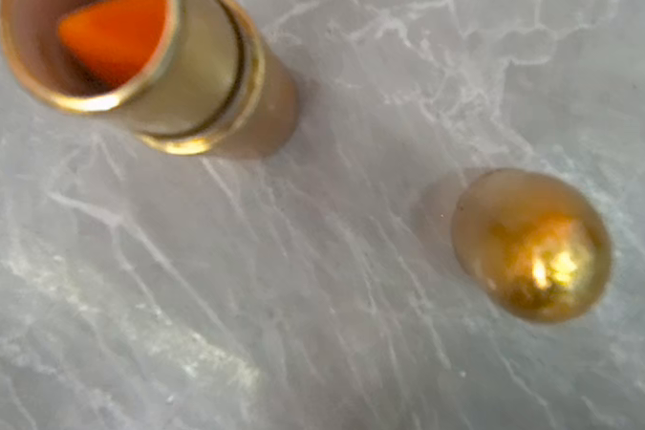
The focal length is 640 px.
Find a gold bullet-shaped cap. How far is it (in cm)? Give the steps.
Pixel: (531, 243)
Edge pixels: (485, 291), (581, 195)
Size in pixels = √((581 − 485)² + (291 − 195)²) = 136 px
Actual size ≈ 1.7 cm
Distance = focal length × actual size ÷ size in pixels = 640 × 1.7 ÷ 136 = 8.0 cm
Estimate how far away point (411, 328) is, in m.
0.110
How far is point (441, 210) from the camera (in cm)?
11.1
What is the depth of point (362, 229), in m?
0.111
